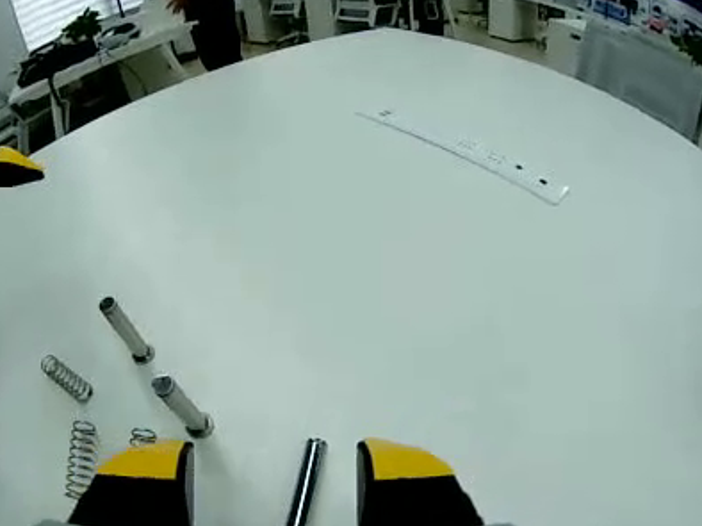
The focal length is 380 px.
Check whether the distance from the camera to the surface at (168, 266) is below 0.19 metres.
nope
Can you tell if the surface at (407, 95) is more than 0.3 metres away from the camera?
yep
The surface at (111, 8) — depth?
Looks like 2.94 metres.
